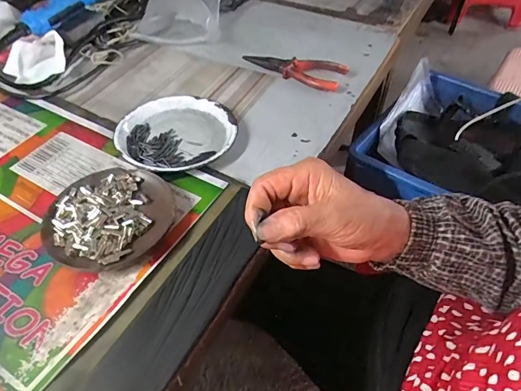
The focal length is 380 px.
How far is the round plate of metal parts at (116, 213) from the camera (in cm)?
35.5
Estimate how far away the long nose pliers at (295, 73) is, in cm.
53.7
